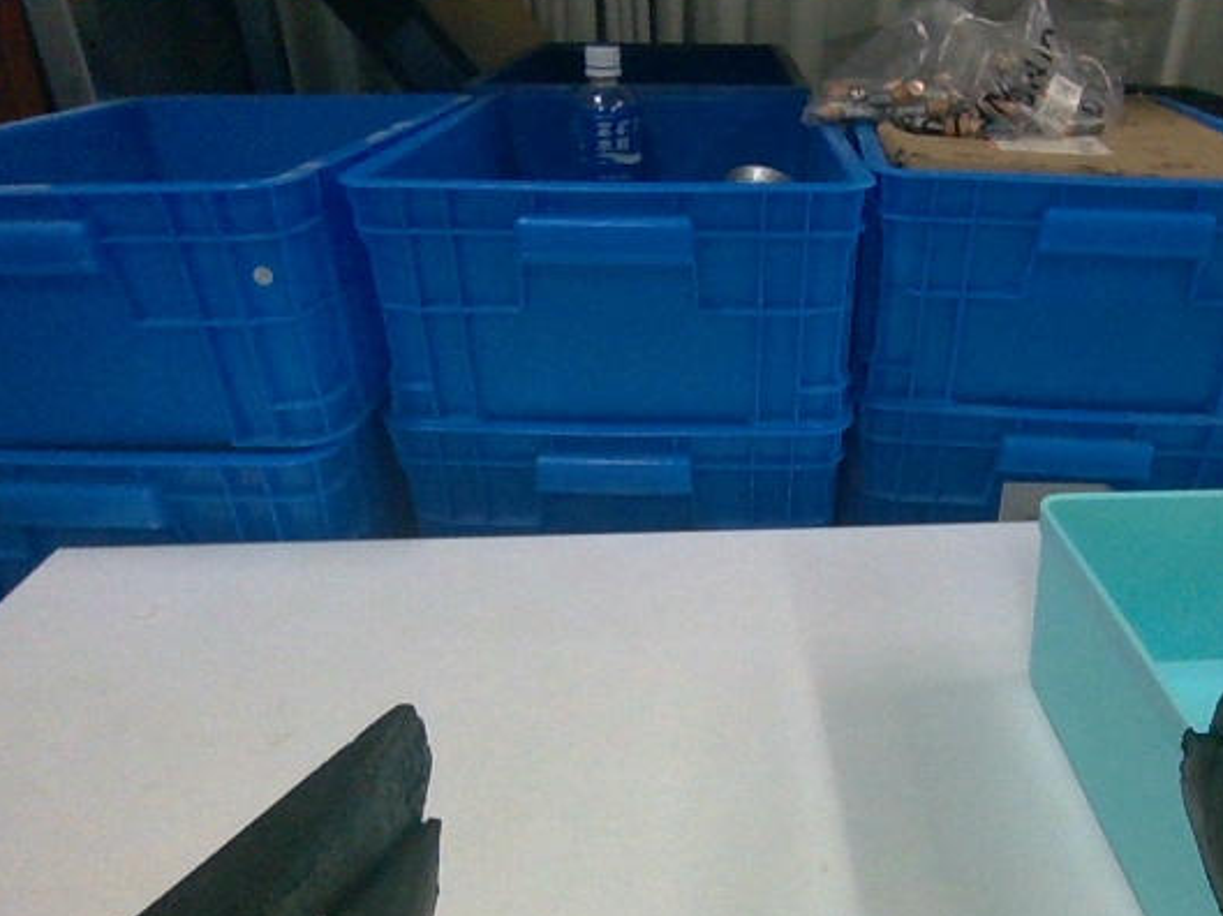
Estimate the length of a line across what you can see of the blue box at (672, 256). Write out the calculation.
True size: about 29.0 cm
Edges: (372, 254), (853, 258)
Size in the image = sqrt((853 - 372)^2 + (258 - 254)^2) = 481 px
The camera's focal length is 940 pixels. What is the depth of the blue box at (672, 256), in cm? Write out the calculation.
Depth = focal length * true size / size in the image = 940 * 29.0 / 481 = 56.7 cm
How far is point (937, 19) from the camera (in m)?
0.754
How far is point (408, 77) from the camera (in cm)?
128.1
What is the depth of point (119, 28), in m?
0.943
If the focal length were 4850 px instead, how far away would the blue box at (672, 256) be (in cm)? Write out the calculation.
Depth = focal length * true size / size in the image = 4850 * 29.0 / 481 = 292.4 cm
